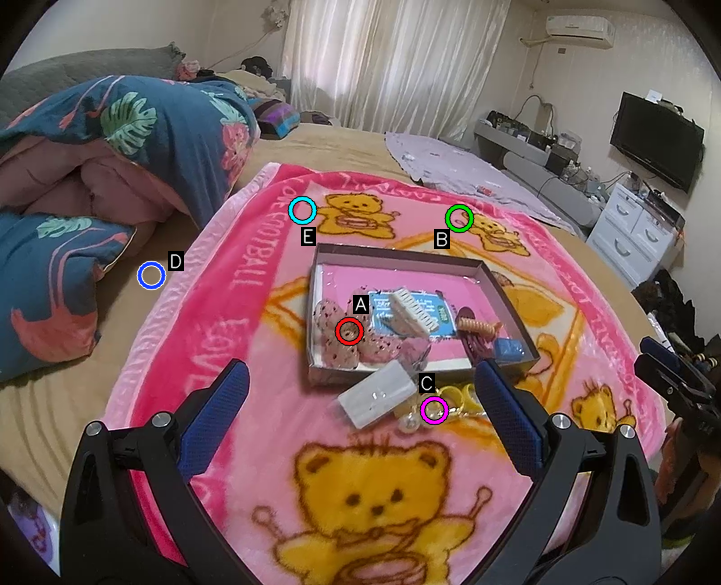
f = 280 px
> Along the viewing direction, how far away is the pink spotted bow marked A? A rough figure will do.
Estimated at 12 in.
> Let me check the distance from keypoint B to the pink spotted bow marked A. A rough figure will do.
~21 in
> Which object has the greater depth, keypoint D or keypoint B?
It's keypoint B.
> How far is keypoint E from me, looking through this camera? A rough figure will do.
23 in from the camera.
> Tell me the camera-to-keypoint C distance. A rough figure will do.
The depth is 10 in.
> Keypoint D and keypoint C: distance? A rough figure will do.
They're about 18 in apart.
